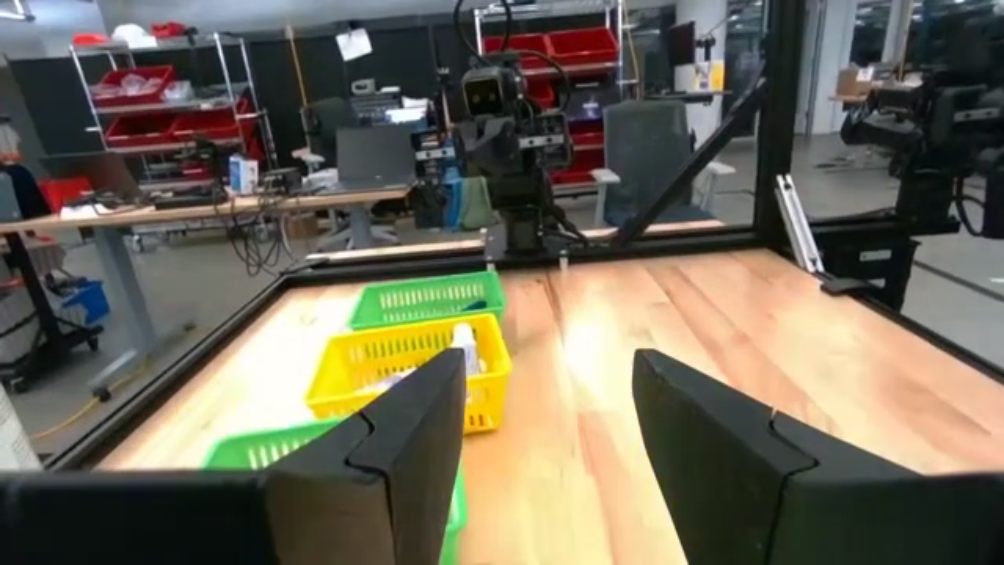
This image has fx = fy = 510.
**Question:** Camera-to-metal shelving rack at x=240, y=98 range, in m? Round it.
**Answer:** approx. 4.23 m

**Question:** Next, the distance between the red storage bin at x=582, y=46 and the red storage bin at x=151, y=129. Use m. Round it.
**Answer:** approx. 3.42 m

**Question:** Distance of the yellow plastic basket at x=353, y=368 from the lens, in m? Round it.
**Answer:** approx. 0.46 m

